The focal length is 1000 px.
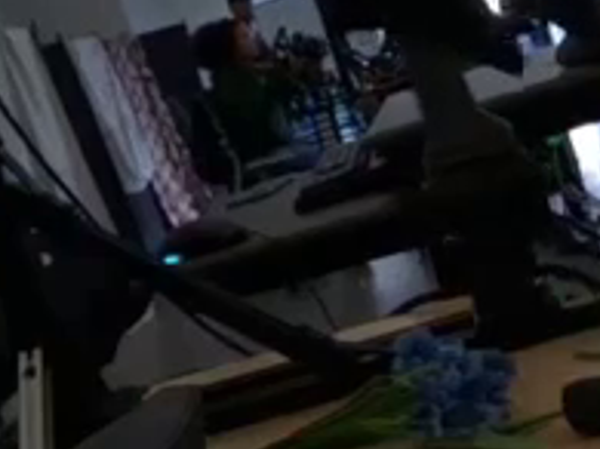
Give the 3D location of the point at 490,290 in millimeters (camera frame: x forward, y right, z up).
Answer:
(756, 144, -51)

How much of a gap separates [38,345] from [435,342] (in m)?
0.32

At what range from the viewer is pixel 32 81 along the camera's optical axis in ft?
16.62

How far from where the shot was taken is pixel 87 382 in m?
0.79

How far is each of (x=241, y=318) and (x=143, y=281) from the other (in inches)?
3.18

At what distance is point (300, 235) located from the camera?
1164 mm

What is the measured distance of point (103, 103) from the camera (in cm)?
543.3

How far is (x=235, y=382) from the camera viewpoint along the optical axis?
0.84 m

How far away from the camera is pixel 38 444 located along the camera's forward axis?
0.74m

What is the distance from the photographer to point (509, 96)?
1.12 meters

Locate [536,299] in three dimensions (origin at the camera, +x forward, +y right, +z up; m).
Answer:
(0.749, 0.178, -0.057)

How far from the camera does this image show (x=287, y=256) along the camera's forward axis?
1167 mm

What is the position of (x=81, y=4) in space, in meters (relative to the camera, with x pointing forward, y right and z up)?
(5.188, -1.107, 1.113)

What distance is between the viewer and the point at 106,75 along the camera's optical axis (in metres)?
5.41
